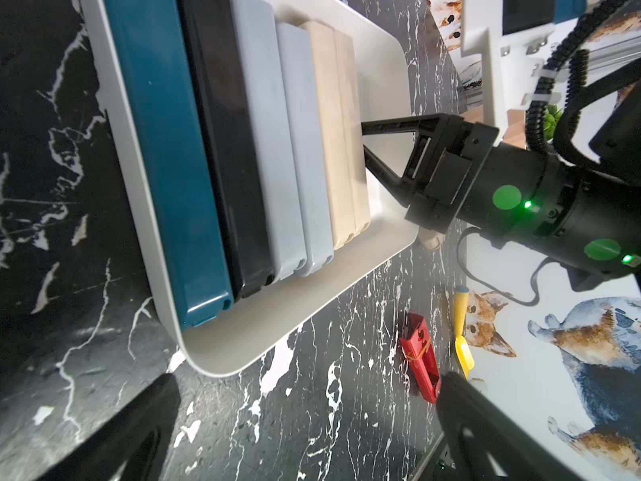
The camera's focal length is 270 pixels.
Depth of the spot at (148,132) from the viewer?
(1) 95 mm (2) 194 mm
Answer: (1) 95 mm
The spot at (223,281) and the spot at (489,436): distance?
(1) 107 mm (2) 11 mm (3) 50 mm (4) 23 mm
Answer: (1) 107 mm
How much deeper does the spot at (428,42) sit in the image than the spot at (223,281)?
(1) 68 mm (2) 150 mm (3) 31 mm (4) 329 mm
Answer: (4) 329 mm
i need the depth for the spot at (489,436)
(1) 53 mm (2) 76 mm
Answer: (2) 76 mm
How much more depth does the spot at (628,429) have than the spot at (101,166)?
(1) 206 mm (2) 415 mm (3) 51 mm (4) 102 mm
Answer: (2) 415 mm
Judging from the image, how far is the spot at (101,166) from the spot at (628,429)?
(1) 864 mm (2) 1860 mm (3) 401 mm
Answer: (1) 864 mm
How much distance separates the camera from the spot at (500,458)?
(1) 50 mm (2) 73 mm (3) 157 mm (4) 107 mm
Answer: (2) 73 mm
